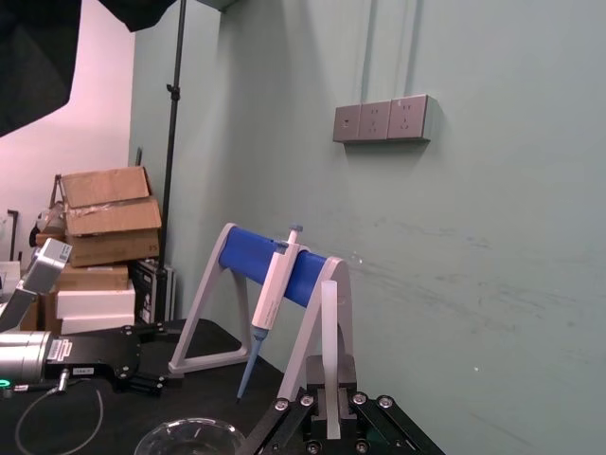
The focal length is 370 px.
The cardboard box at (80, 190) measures 14.1 cm across.
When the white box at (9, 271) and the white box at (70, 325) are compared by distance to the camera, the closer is the white box at (9, 271).
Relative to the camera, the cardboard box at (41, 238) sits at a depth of 191.9 cm.
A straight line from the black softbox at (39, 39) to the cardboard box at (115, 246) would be 92.6 cm long.
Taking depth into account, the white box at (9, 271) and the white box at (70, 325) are 38.8 cm apart.
